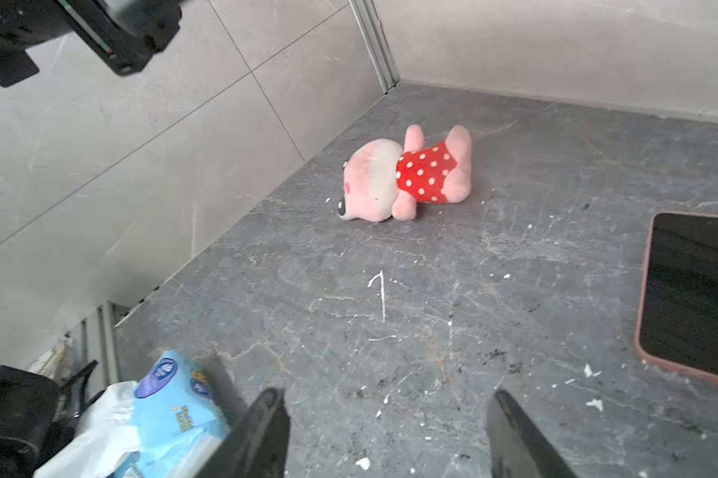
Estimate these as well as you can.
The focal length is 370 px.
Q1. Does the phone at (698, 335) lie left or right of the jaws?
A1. Right.

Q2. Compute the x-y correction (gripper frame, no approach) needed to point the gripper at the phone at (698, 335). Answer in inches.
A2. Right: 9.4 inches / down: 5.1 inches.

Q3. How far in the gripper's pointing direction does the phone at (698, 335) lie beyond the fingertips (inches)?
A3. Roughly 5.9 inches.

